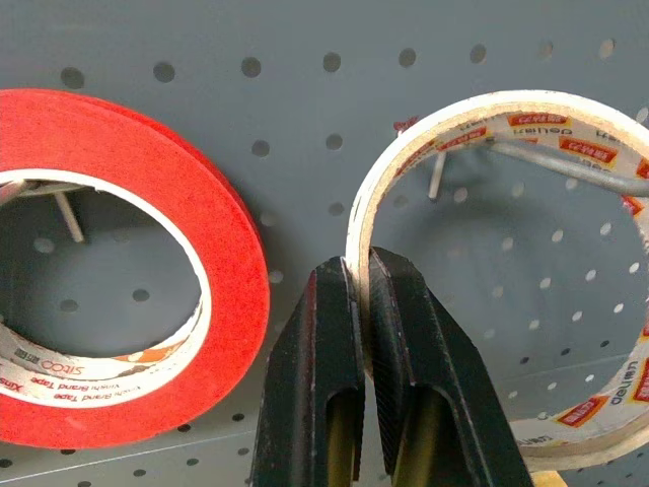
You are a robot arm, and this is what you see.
Based on this photo, what's the distance between the tape seen at (487, 131) and pixel (59, 39)? Answer in a sentence.
Answer:
Measured point to point, the tape seen at (487, 131) and pixel (59, 39) are 11.6 centimetres apart.
How much depth separates the tape seen at (487, 131) from pixel (570, 276)? Answer in a sentence.
Answer:
The depth of pixel (570, 276) minus the depth of the tape seen at (487, 131) comes out to 7.7 centimetres.
how much deeper in the frame is pixel (467, 169) than pixel (404, 274)
Answer in a sentence.
Answer:
Subtracting the depth of pixel (404, 274) from that of pixel (467, 169) gives 6.7 centimetres.
